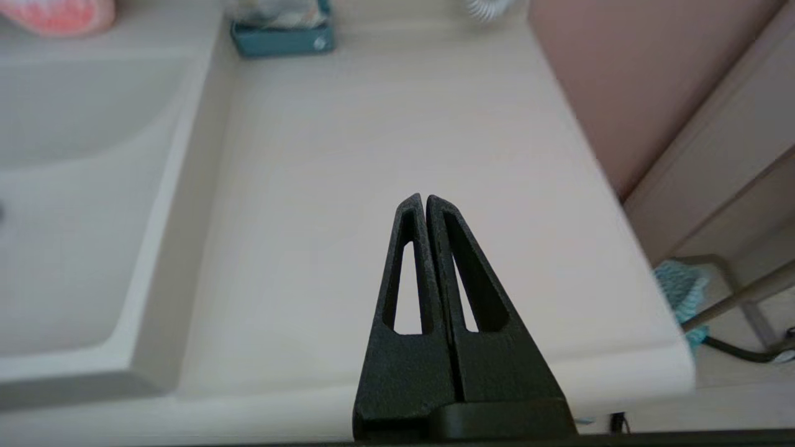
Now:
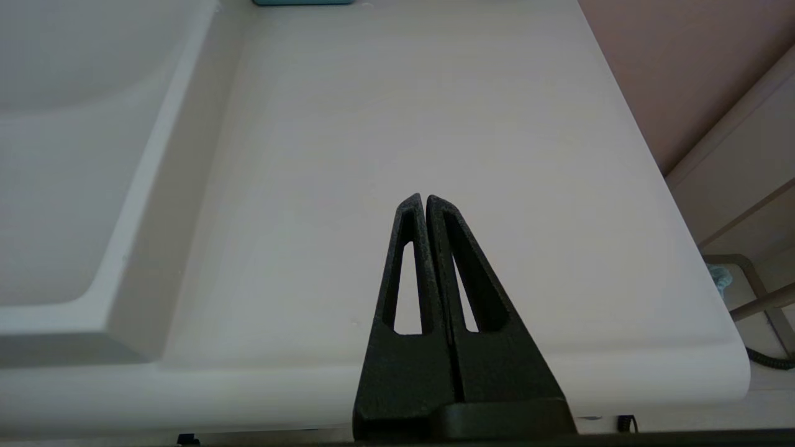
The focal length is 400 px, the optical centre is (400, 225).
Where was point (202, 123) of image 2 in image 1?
[202, 172]
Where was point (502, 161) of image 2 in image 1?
[474, 191]
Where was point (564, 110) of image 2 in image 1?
[528, 141]
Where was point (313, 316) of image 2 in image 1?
[312, 342]
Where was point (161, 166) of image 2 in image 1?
[170, 216]
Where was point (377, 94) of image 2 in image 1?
[360, 135]
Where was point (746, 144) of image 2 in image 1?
[705, 155]
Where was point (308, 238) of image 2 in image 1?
[303, 272]
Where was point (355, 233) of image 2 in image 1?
[345, 265]
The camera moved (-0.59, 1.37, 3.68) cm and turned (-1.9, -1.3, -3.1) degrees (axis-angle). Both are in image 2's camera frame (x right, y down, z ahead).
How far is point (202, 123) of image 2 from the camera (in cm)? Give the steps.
Same point in image 1: (202, 172)
Lens distortion: small
Corrected for the turn = (202, 172) rotated by (1.9, 1.3, 3.1) degrees = (216, 149)
Shift in y = 149 - 123 = 26 px
Pixels from centre = 149 - 225 = -76 px
Depth = (focal length * move down - pixels from centre * move ahead) / shift = (400 * 1.37 - (-76) * 3.68) / 26 = (548 - (-279.68)) / 26 = 827.68 / 26 = 31.8 cm
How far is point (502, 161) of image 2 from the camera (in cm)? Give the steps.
Same point in image 1: (474, 191)
Lens distortion: small
Corrected for the turn = (474, 191) rotated by (1.9, 1.3, 3.1) degrees = (486, 182)
Shift in y = 182 - 161 = 21 px
Pixels from centre = 182 - 225 = -43 px
Depth = (focal length * move down - pixels from centre * move ahead) / shift = (400 * 1.37 - (-43) * 3.68) / 21 = (548 - (-158.24)) / 21 = 706.24 / 21 = 33.6 cm
